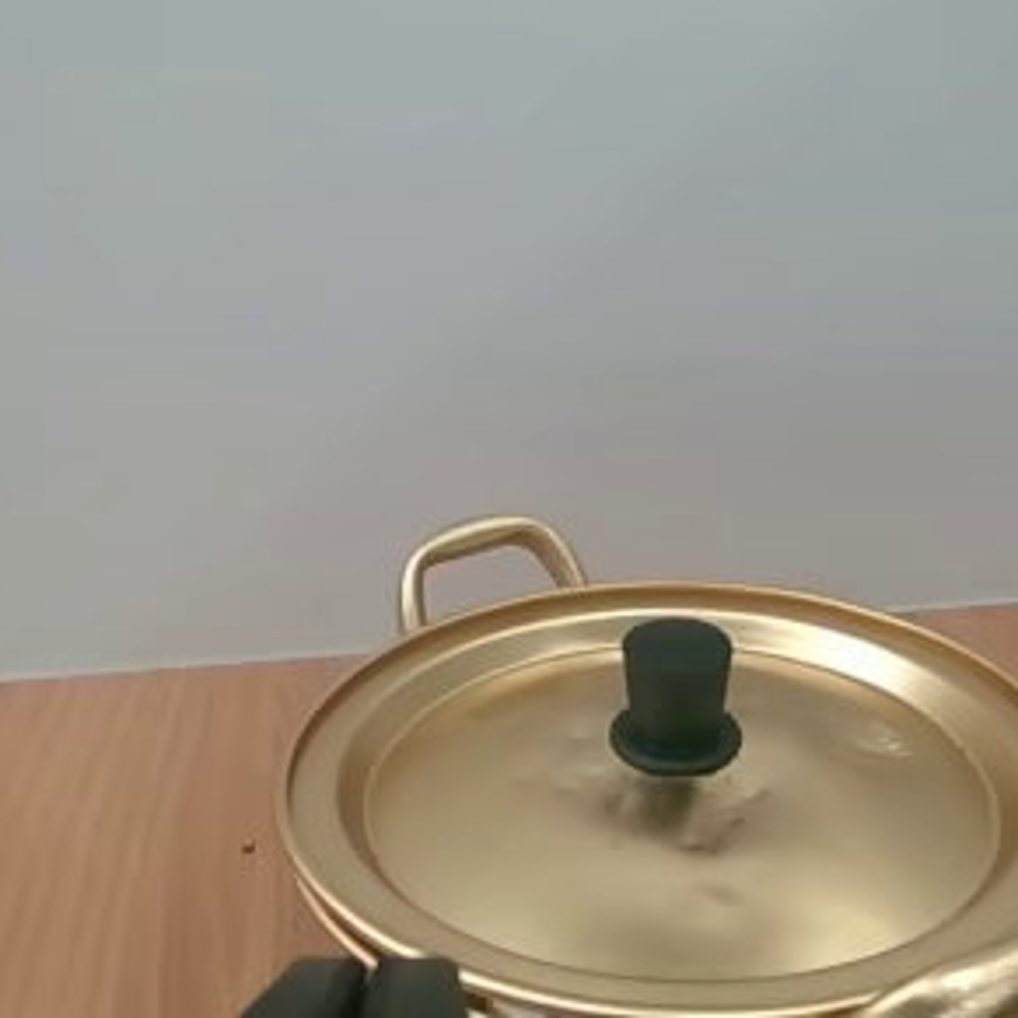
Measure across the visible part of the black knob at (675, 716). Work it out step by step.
Real span ≈ 3.3 cm
Edge pixels: (675, 617), (675, 774)
Span in the image = 774 - 617 = 157 px
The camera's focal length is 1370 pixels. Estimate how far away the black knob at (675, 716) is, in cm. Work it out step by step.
Depth = focal length × real span / span in the image = 1370 × 3.3 / 157 = 28.8 cm
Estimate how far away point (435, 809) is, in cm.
28.4
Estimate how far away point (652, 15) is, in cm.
40.0
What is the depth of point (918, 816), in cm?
27.6
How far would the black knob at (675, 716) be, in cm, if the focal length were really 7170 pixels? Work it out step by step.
Depth = focal length × real span / span in the image = 7170 × 3.3 / 157 = 150.7 cm
